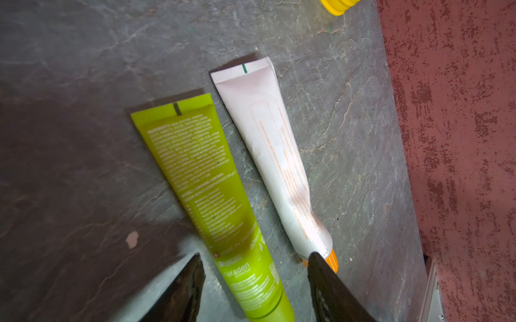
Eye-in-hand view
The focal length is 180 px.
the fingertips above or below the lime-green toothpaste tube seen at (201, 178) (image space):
Below.
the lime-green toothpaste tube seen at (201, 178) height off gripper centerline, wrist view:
Up 4 cm.
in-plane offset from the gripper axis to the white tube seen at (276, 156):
Right 1 cm and up 3 cm.
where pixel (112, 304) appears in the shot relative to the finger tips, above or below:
Below.
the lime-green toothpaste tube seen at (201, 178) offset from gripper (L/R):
Left 3 cm.
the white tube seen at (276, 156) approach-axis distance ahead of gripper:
5 cm.
